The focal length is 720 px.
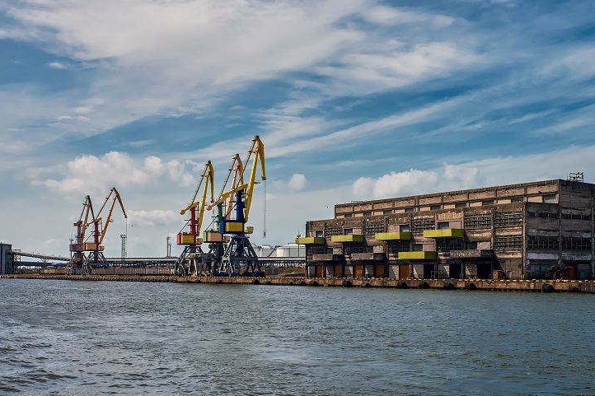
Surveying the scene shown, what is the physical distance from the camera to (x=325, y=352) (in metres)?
38.3

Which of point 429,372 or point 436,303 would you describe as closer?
point 429,372

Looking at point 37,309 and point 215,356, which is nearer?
point 215,356

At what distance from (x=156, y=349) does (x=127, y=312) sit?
29.2 m

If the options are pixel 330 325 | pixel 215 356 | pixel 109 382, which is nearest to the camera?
pixel 109 382

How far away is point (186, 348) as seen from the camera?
1581 inches

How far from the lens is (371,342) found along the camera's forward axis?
4274 centimetres

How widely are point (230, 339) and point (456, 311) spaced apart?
28.5 m

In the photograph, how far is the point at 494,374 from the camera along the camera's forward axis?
104 ft

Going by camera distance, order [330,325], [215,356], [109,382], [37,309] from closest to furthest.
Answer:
[109,382] → [215,356] → [330,325] → [37,309]

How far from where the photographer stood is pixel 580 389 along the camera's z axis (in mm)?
28224

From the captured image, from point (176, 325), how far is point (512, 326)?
24.5 meters

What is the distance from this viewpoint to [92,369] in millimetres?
32958

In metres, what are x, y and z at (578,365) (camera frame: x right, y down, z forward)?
(13.30, 7.91, 33.94)

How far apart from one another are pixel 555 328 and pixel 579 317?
995 centimetres

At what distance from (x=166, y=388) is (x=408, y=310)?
42.4 meters

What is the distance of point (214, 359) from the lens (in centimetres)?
3632

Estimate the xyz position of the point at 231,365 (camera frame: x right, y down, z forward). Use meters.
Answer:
(-3.15, 8.04, 34.51)

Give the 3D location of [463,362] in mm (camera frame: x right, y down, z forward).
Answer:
(8031, 7975, 34731)

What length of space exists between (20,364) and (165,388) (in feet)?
32.6

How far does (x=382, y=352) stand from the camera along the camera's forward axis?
38.2 m

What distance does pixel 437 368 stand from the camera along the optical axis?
109 ft

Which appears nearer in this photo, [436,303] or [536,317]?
[536,317]
